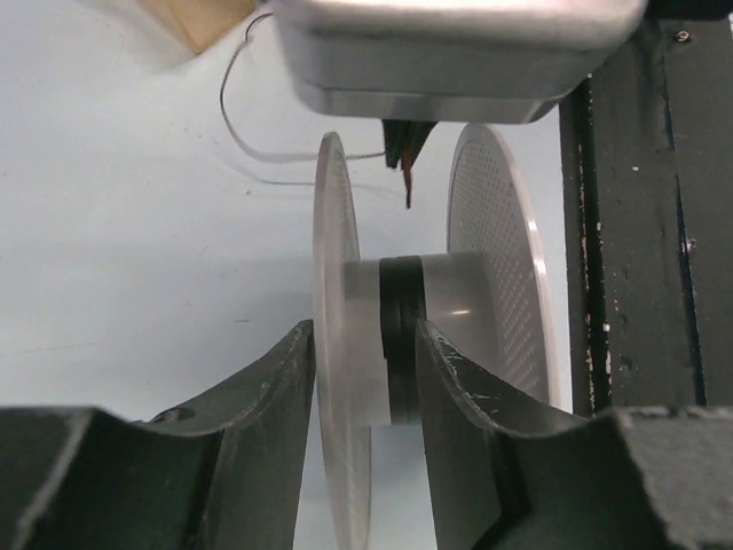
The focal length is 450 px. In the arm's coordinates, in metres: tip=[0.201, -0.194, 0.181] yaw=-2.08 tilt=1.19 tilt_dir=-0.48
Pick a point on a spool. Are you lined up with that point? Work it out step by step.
Spool: at (482, 291)
Spot straight below the gripper: (372, 347)
Gap right in the image ≈ 0.047 m
Gap up in the image ≈ 0.023 m
Image right, in the arm's axes = (cos(yaw), sin(yaw)) = (cos(-2.08), sin(-2.08)) = (-0.487, -0.873)
Image up, in the arm's axes = (-sin(yaw), cos(yaw)) = (0.873, -0.487)
Move = gap right * image right + gap up * image up = 0.047 * (-0.487, -0.873) + 0.023 * (0.873, -0.487) = (-0.003, -0.052) m
New position = tip + move = (0.201, -0.194) + (-0.003, -0.052) = (0.198, -0.246) m
Length of the move = sqrt((-0.003)^2 + (-0.052)^2) = 0.052 m
Lined up (within 0.02 m)? 0.052 >= 0.02, so no
